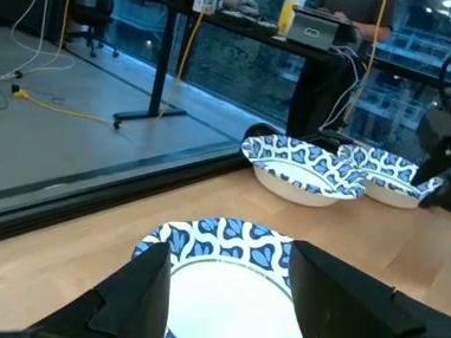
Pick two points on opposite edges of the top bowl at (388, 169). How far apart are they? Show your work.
True size ≈ 15.0 cm
Edges: (339, 154), (425, 196)
Apparent size = √((425 - 339)² + (196 - 154)²) = 96 px
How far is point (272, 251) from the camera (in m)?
0.357
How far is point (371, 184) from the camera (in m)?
0.609
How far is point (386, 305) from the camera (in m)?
0.067
